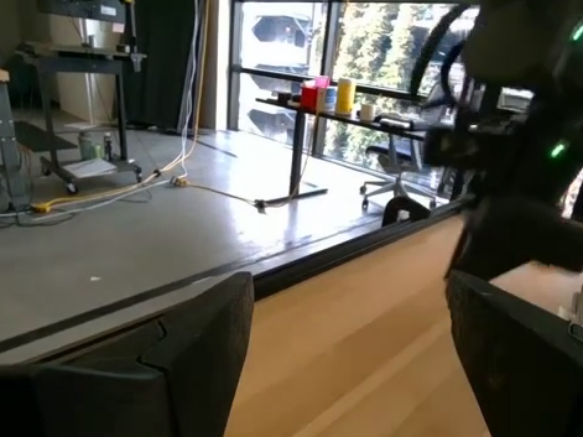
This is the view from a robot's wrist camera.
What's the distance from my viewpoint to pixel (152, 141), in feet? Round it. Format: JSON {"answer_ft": 14}
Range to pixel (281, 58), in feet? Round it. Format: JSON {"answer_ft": 14}
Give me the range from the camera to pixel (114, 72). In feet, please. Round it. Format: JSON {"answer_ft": 9}
